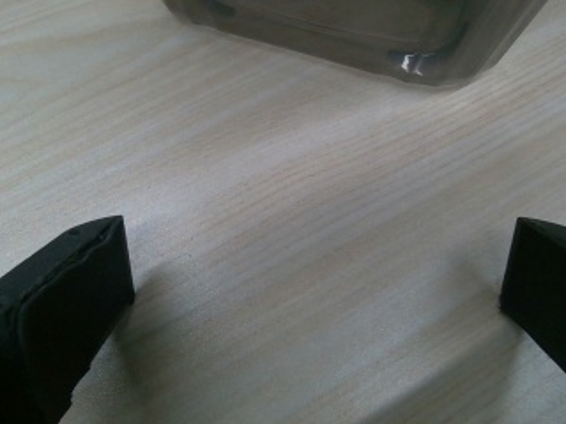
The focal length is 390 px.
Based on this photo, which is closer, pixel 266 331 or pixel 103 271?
pixel 103 271

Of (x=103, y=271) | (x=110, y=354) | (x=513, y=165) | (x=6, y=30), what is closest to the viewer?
(x=103, y=271)

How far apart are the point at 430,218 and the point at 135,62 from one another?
0.114m

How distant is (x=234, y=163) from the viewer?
0.396 feet

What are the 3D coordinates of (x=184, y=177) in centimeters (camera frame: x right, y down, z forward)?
(-3.0, -1.1, 11.9)

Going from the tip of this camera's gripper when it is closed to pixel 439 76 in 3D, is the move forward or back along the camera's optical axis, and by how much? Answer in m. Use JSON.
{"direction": "forward", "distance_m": 0.020}

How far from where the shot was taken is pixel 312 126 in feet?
0.414

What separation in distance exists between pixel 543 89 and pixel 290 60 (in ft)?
0.291

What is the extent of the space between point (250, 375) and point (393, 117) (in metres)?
0.091

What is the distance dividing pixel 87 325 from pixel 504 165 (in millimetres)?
123

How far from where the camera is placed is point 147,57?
139 millimetres

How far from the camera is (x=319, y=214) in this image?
0.373 feet

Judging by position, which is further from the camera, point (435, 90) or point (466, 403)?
point (435, 90)

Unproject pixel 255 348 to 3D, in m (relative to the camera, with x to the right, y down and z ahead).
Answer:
(-0.007, 0.035, 0.098)

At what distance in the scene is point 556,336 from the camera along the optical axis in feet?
0.247

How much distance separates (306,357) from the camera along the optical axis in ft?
0.320

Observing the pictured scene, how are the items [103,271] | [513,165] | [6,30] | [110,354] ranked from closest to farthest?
[103,271], [110,354], [513,165], [6,30]

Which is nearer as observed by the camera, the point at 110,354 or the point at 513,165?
the point at 110,354

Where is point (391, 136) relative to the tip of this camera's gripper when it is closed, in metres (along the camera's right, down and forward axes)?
(0.026, -0.032, 0.011)

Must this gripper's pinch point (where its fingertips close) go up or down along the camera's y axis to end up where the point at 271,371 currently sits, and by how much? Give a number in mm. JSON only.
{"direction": "down", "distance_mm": 33}

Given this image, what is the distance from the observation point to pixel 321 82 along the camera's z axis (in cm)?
13.4

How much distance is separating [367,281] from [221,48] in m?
0.098

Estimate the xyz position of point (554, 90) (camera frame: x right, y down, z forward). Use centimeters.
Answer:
(9.4, -4.2, 13.3)

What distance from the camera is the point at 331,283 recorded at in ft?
0.345

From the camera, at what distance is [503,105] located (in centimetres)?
13.0

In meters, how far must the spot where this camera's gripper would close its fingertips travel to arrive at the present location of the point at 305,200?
0.011
